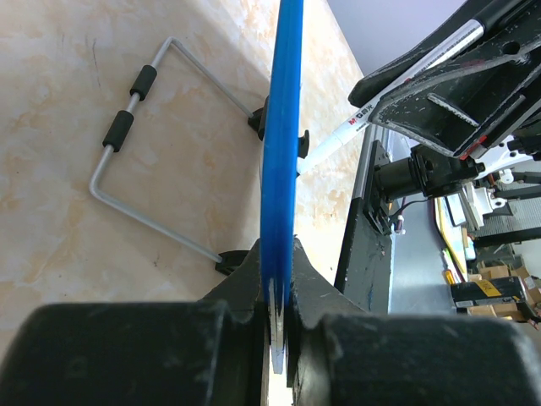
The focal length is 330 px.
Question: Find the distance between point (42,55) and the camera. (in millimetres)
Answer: 182

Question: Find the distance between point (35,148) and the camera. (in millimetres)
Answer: 167

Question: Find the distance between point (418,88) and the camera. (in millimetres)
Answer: 166

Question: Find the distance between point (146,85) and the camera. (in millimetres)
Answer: 224

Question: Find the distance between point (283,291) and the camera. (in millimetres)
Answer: 76

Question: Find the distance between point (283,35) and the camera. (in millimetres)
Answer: 69

